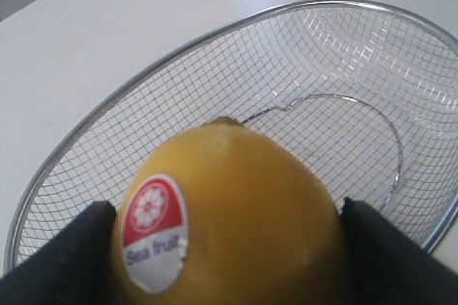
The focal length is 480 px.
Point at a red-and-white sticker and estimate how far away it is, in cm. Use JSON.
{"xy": [154, 231], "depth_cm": 9.4}
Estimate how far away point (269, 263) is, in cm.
8.9
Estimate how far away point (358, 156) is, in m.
0.34
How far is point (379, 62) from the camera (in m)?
0.35
